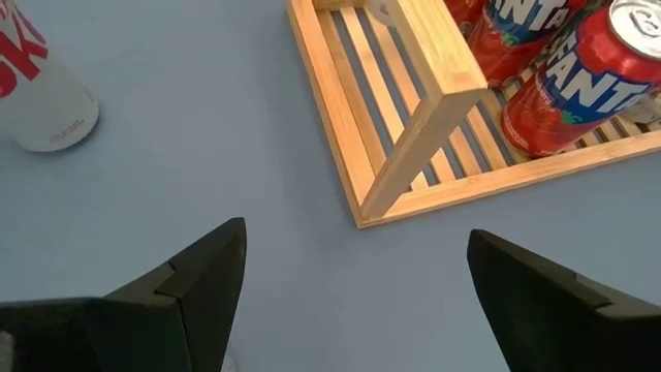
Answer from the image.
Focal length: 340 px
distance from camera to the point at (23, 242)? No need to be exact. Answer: 228 mm
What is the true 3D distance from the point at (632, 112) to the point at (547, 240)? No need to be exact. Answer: 172 mm
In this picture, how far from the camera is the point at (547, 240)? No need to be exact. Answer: 274 mm
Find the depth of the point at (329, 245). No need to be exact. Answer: 251 mm
